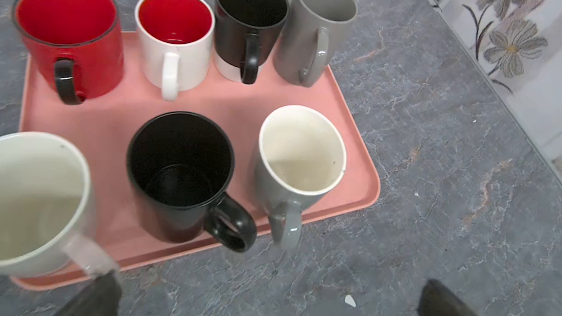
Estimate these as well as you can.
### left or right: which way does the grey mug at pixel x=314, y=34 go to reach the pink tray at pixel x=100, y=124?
left

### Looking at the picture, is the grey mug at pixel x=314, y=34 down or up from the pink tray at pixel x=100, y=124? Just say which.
up

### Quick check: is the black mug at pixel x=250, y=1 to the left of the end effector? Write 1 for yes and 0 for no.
1

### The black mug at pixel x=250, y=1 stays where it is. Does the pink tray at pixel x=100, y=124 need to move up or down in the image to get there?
up

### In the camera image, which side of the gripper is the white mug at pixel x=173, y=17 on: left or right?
left

